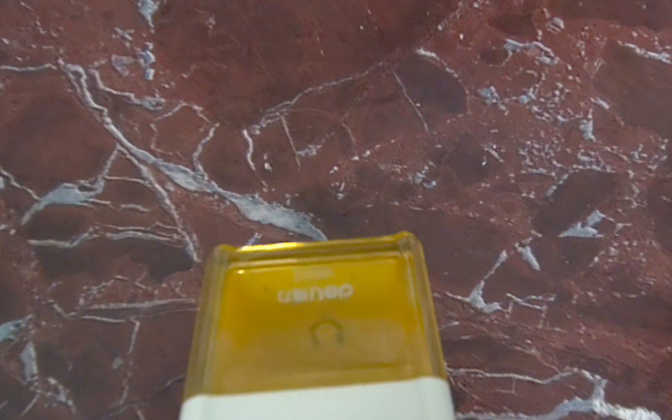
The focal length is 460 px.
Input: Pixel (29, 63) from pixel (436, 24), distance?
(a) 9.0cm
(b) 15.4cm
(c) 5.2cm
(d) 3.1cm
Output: b
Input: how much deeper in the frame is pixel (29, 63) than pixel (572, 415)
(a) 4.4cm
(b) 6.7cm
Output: a
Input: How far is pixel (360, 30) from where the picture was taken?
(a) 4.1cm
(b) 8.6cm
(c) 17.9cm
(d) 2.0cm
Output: c
